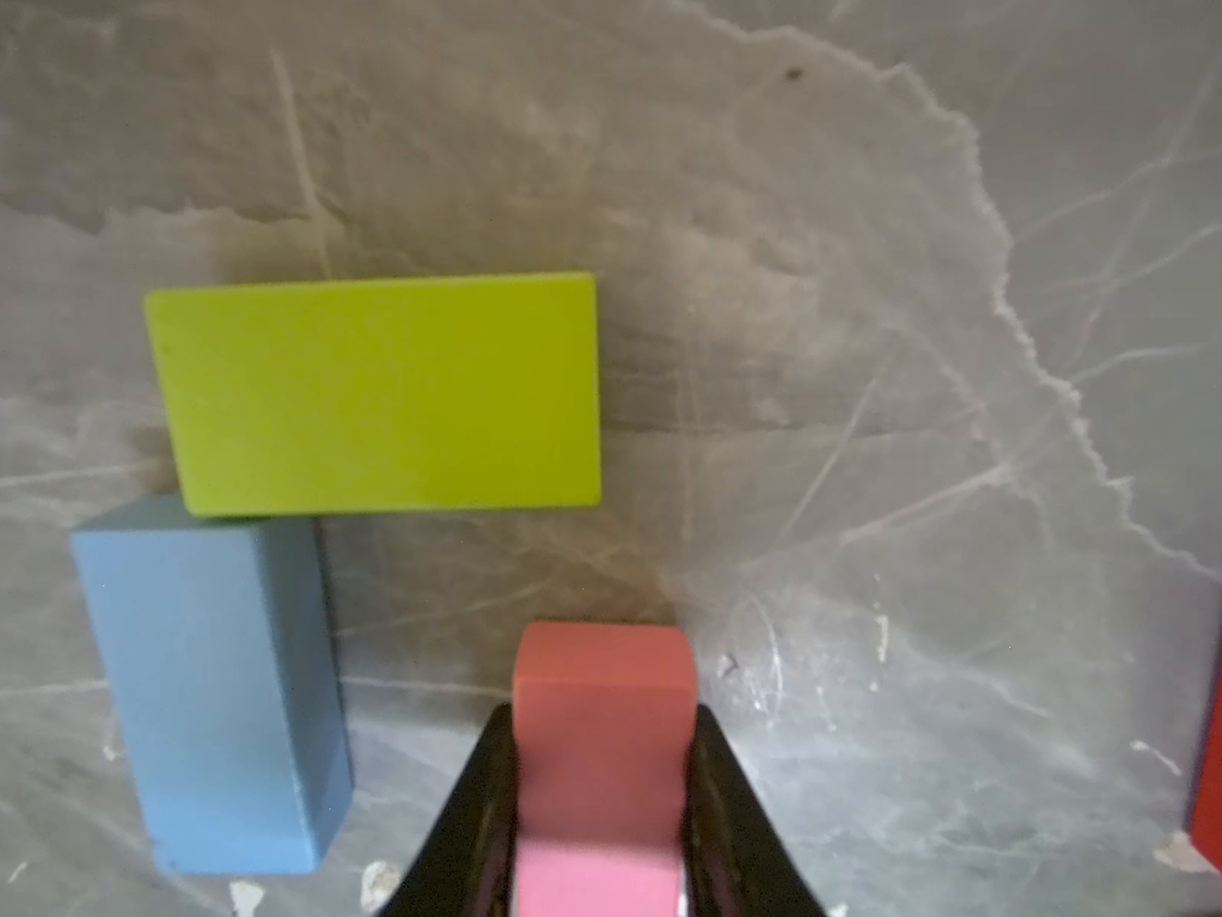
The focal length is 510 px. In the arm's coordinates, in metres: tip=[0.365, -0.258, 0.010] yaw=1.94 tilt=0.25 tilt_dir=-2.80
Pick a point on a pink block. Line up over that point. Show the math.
Pink block: at (604, 682)
Spot straight below the gripper: (591, 734)
Gap right in the picture ~ 0.002 m
Gap up in the picture ~ 0.020 m
Picture right, in the arm's axes = (cos(yaw), sin(yaw)) = (cos(1.94), sin(1.94)) = (-0.361, 0.933)
Picture up, in the arm's axes = (-sin(yaw), cos(yaw)) = (-0.933, -0.361)
Move = gap right * picture right + gap up * picture up = 0.002 * (-0.361, 0.933) + 0.020 * (-0.933, -0.361) = (-0.019, -0.005) m
Target = tip + move = (0.365, -0.258) + (-0.019, -0.005) = (0.346, -0.263) m
Length of the move = sqrt((-0.019)**2 + (-0.005)**2) = 0.01965 m
Already lined up (within 0.02 m)? 0.01965 < 0.02, so yes
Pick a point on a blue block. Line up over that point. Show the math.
Blue block: at (211, 682)
Spot straight below the gripper: (591, 734)
Gap right in the picture ~ -0.061 m
Gap up in the picture ~ 0.018 m
Picture right, in the arm's axes = (cos(yaw), sin(yaw)) = (cos(1.94), sin(1.94)) = (-0.361, 0.933)
Picture up, in the arm's axes = (-sin(yaw), cos(yaw)) = (-0.933, -0.361)
Move = gap right * picture right + gap up * picture up = -0.061 * (-0.361, 0.933) + 0.018 * (-0.933, -0.361) = (0.005, -0.063) m
Target = tip + move = (0.365, -0.258) + (0.005, -0.063) = (0.370, -0.321) m
Length of the move = sqrt(0.005**2 + (-0.063)**2) = 0.063 m
Already lined up (within 0.02 m)? 0.063 >= 0.02, so no
